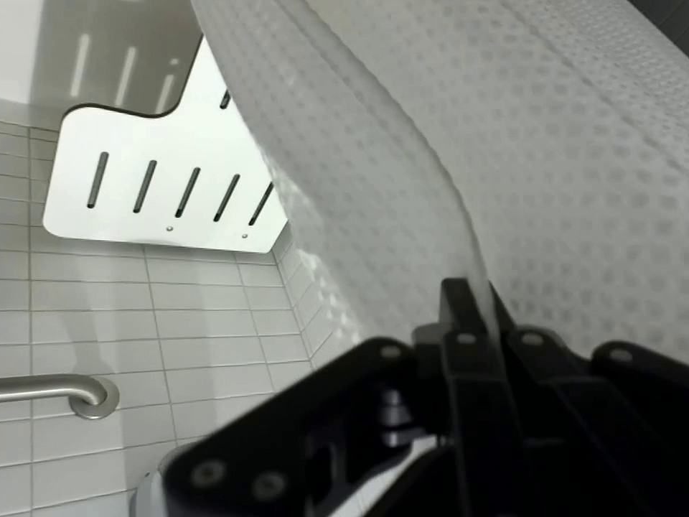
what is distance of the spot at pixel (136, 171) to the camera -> About 111 centimeters.
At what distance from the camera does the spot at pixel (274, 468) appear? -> I'd estimate 9 centimeters.
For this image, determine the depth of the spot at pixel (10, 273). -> Roughly 110 centimeters from the viewpoint.
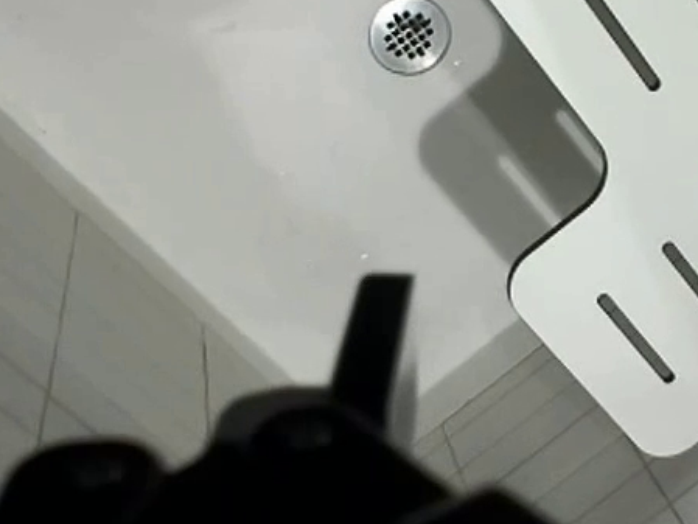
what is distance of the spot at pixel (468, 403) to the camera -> About 176 centimeters.
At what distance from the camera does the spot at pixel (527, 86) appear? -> I'd estimate 166 centimeters.
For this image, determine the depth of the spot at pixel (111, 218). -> Roughly 162 centimeters from the viewpoint.
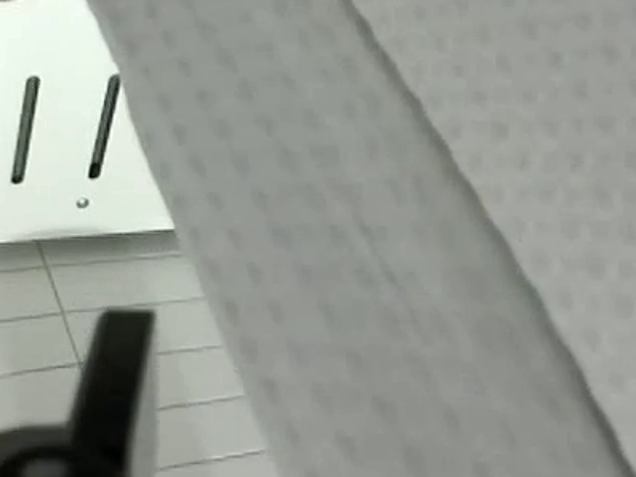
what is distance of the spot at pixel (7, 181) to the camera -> About 132 centimeters.
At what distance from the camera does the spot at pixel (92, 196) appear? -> I'd estimate 140 centimeters.
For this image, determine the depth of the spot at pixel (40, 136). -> Roughly 129 centimeters from the viewpoint.
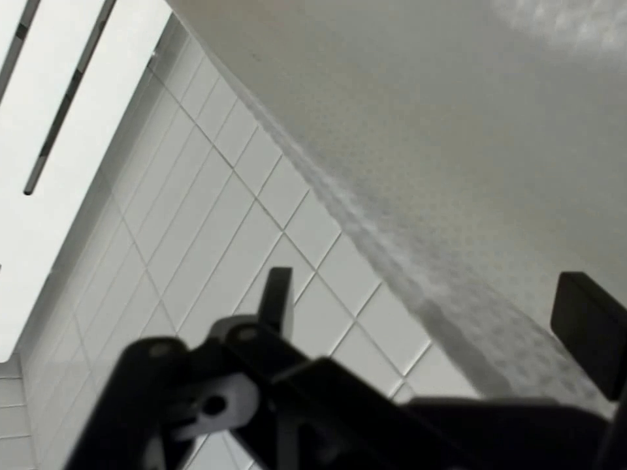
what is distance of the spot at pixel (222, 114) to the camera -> About 71 centimeters.
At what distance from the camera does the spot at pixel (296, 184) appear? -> I'd estimate 57 centimeters.
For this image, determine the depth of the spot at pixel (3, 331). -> Roughly 103 centimeters from the viewpoint.
